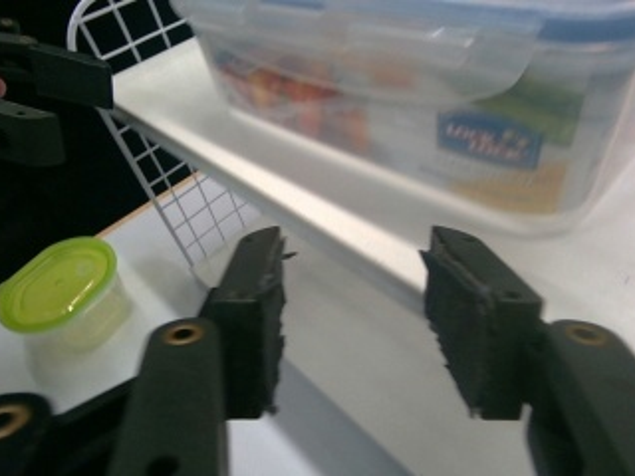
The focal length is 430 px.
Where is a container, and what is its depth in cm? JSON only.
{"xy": [64, 302], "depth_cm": 36.2}
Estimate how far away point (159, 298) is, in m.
0.423
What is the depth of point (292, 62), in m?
0.157
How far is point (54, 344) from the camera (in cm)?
40.7
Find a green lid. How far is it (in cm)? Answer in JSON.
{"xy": [66, 276], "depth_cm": 38.1}
